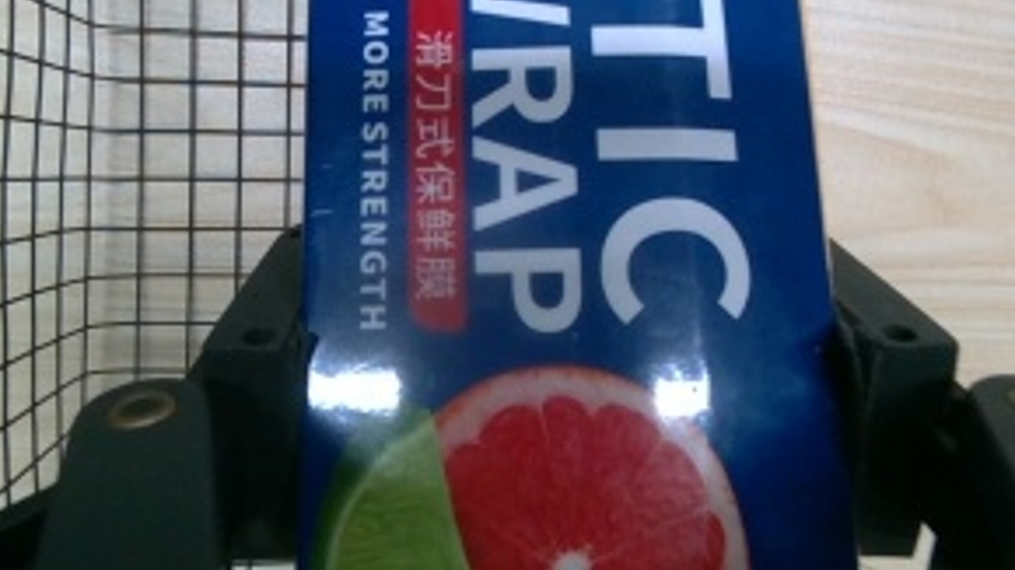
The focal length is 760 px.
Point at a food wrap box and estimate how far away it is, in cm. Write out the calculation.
Pixel: (579, 477)
Edge pixels: (306, 220), (820, 220)
Size in the image = 820 - 306 = 514 px
Actual size ≈ 5.4 cm
Depth = focal length × actual size / size in the image = 760 × 5.4 / 514 = 8.0 cm
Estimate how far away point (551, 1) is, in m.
0.08
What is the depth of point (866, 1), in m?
0.22
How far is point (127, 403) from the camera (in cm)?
7.1
